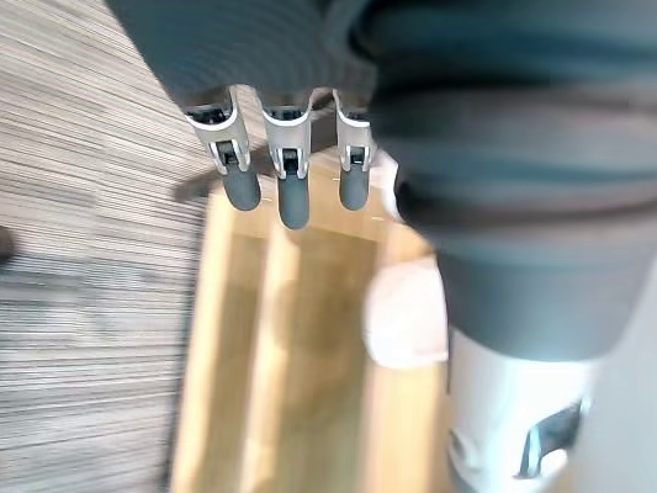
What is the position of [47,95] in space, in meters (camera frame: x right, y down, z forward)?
(-0.371, -0.198, 0.501)

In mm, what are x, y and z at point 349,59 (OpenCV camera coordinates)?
(4, -32, 65)

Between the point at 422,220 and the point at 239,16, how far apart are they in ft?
0.15

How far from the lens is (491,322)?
0.279 ft

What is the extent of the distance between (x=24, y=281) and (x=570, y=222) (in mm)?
598

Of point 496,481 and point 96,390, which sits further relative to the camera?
point 96,390

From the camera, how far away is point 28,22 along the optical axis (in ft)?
1.61

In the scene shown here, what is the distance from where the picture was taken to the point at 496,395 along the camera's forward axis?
0.335 ft

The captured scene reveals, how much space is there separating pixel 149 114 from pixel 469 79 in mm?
632

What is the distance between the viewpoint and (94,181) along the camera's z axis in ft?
1.74

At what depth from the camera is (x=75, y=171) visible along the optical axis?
20.33 inches

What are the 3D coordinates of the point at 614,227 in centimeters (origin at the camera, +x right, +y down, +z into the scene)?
(4.7, -0.3, 6.3)

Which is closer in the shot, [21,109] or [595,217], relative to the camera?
[595,217]

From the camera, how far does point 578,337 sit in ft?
0.26

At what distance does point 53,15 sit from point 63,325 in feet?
1.37

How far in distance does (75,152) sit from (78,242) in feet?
0.41

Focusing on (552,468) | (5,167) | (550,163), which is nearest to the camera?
(550,163)

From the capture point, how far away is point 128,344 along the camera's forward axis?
0.55m

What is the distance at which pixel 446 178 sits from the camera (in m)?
0.07

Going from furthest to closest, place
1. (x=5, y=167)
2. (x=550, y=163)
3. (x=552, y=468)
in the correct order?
1. (x=5, y=167)
2. (x=552, y=468)
3. (x=550, y=163)

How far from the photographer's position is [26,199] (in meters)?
0.48

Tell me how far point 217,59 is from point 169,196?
0.58 m

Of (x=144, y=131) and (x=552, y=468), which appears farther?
(x=144, y=131)
